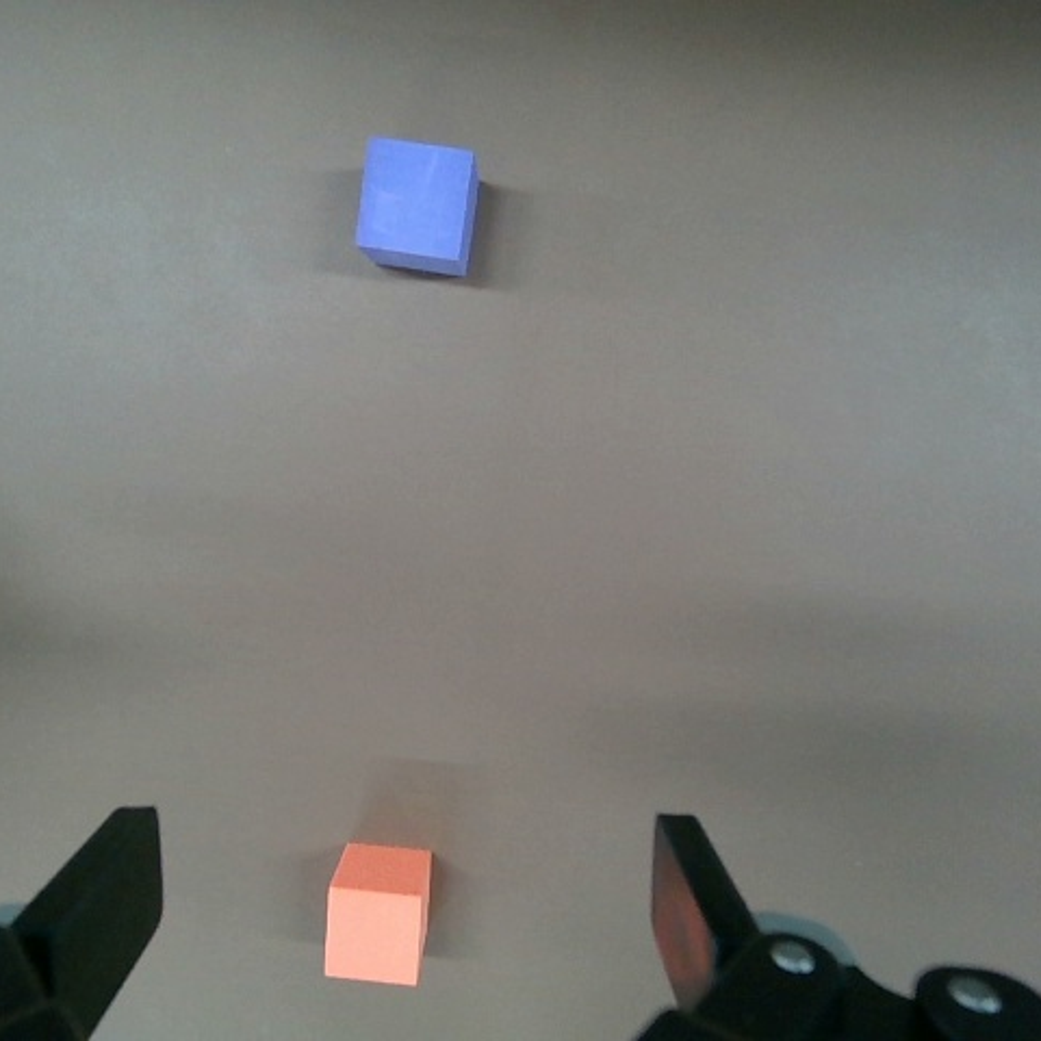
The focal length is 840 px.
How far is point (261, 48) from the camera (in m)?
0.52
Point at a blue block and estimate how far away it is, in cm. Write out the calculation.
Position in the image: (417, 185)
Endpoints: (410, 267), (425, 143)
Span in the image = sqrt((425 - 410)**2 + (267 - 143)**2) = 125 px
True span ~ 6.8 cm
Depth = focal length * true span / span in the image = 840 * 6.8 / 125 = 45.7 cm
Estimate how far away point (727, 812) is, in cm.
57.1
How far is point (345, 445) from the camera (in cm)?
54.9
